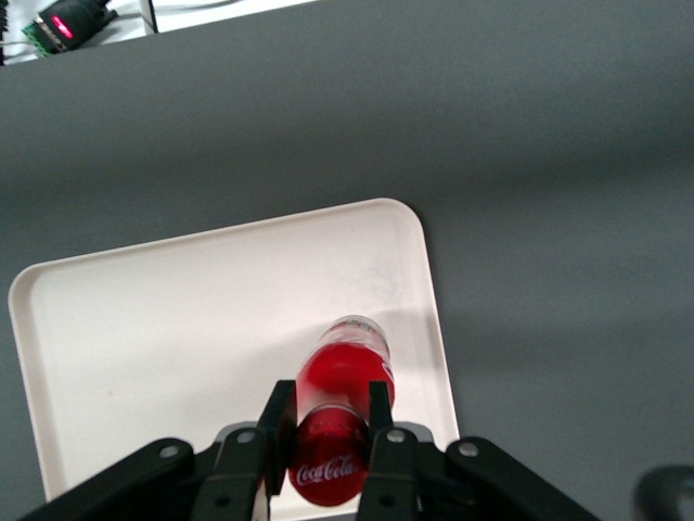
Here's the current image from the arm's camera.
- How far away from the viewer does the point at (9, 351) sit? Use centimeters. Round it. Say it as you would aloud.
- thirty-eight centimetres
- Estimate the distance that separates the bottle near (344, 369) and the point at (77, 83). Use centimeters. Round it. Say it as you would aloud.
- thirty-seven centimetres
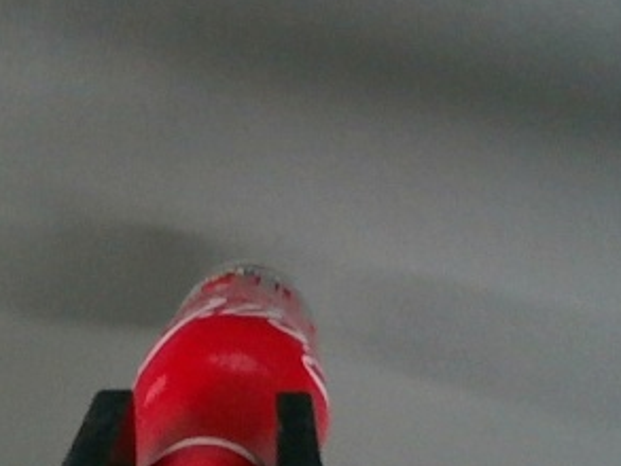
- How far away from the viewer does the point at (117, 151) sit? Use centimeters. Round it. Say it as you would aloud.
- forty-one centimetres
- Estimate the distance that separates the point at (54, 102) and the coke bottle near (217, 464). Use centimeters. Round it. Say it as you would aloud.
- thirty centimetres
